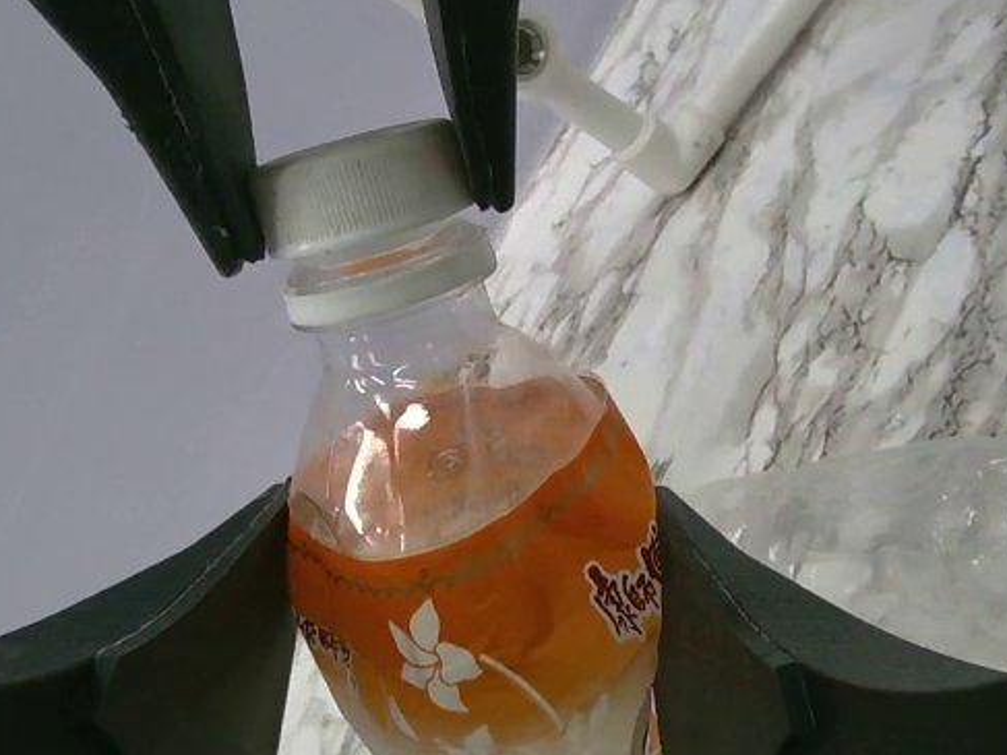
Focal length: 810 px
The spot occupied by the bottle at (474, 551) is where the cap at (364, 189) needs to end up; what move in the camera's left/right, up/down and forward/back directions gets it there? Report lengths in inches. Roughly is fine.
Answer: Right by 1 inch, then down by 2 inches, then back by 0 inches
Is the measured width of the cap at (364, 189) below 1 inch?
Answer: Yes
